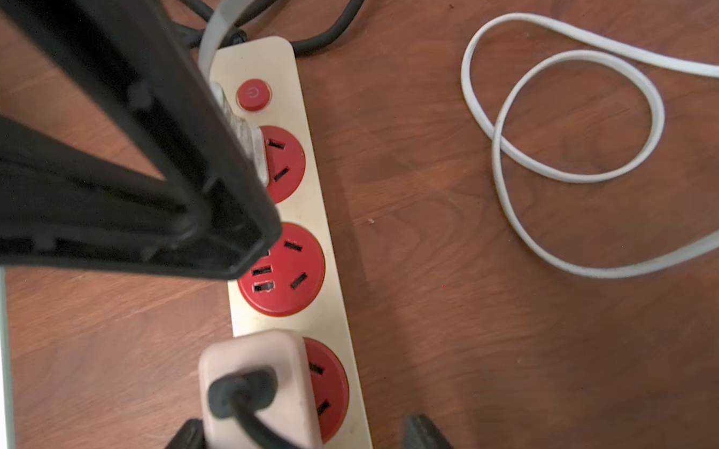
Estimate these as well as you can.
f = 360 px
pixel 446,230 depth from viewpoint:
0.177 m
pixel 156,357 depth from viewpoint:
0.156 m
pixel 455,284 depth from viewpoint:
0.170 m
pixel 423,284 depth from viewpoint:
0.169 m
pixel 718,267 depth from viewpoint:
0.176 m
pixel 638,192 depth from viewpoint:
0.185 m
